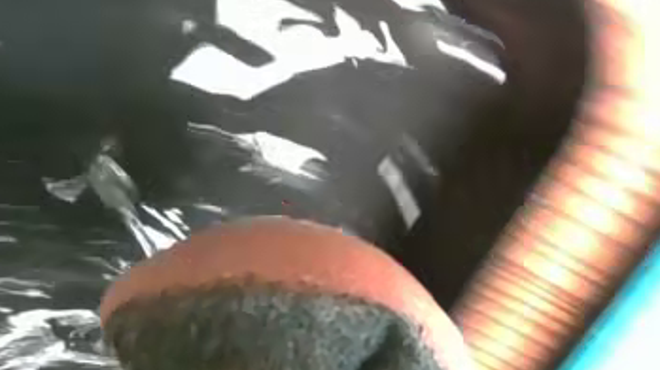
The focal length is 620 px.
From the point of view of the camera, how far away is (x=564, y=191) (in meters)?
0.19

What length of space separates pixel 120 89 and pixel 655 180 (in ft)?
0.54

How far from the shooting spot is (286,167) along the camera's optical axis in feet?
0.50

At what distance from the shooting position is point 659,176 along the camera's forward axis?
20.3cm

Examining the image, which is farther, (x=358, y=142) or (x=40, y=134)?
(x=358, y=142)

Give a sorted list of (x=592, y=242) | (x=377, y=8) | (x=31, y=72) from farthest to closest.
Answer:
(x=592, y=242)
(x=377, y=8)
(x=31, y=72)

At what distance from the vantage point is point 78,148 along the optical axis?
131mm

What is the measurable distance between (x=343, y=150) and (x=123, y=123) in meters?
0.05

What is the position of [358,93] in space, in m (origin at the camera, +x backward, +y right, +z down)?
(-0.153, 0.006, -0.022)

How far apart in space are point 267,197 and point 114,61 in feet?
0.15

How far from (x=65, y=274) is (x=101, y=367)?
0.089 ft

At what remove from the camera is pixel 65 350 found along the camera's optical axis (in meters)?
0.14

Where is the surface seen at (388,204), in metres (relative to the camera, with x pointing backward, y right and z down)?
(-0.165, 0.015, 0.006)

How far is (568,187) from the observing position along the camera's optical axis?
190 mm

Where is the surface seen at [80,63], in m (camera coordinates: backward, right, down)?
(-0.127, -0.052, -0.025)

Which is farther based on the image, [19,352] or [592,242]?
[592,242]

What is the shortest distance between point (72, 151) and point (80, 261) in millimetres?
26

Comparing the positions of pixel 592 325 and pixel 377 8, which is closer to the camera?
pixel 377 8

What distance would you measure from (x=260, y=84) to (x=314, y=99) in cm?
1.4

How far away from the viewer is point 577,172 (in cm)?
18.9

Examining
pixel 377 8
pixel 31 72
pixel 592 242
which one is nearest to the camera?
pixel 31 72

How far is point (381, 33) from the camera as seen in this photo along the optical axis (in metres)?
0.15

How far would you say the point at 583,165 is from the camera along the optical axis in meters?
0.19
